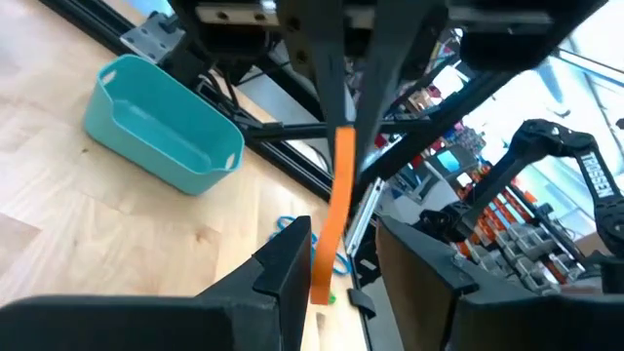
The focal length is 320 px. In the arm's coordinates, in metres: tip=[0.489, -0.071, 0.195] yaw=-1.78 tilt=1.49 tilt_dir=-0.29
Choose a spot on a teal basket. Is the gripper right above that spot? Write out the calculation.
Teal basket: at (150, 120)
Where the gripper would land: below the picture
Offset right in the picture ≈ -0.122 m
Offset up in the picture ≈ 0.279 m
Picture right, in the arm's axes = (cos(yaw), sin(yaw)) = (cos(-1.78), sin(-1.78)) = (-0.208, -0.978)
Picture up, in the arm's axes = (-sin(yaw), cos(yaw)) = (0.978, -0.208)
Move = offset right * picture right + offset up * picture up = -0.122 * (-0.208, -0.978) + 0.279 * (0.978, -0.208) = (0.298, 0.061) m
Target = tip + move = (0.489, -0.071) + (0.298, 0.061) = (0.787, -0.010) m
Length of the move = sqrt(0.298^2 + 0.061^2) = 0.304 m
Lined up (within 0.02 m)? 0.304 >= 0.02, so no
